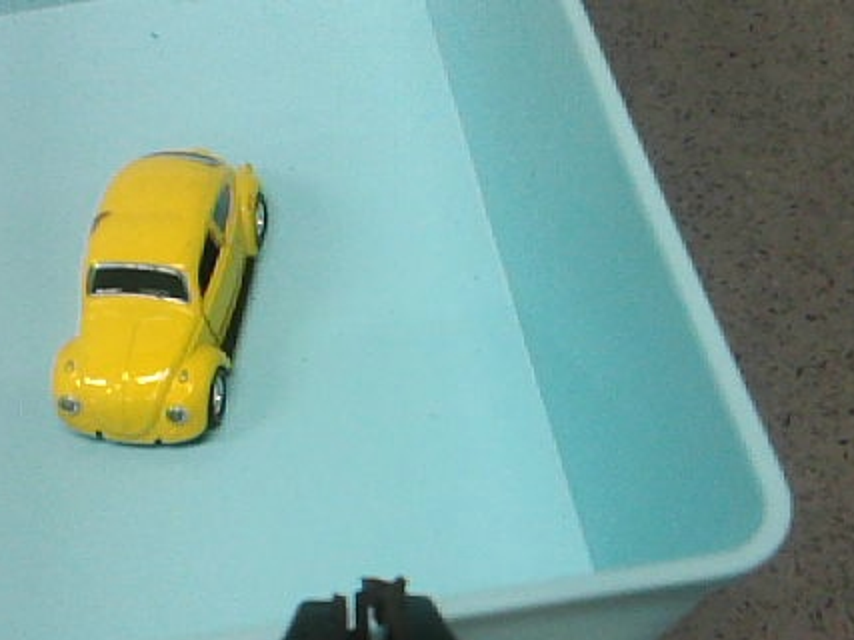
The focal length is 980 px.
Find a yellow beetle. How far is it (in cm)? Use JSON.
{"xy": [159, 301], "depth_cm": 27.9}
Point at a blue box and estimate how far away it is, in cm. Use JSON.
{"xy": [663, 581], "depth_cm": 15.6}
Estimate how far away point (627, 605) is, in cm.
16.3
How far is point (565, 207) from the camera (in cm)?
24.6
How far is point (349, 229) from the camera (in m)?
0.33
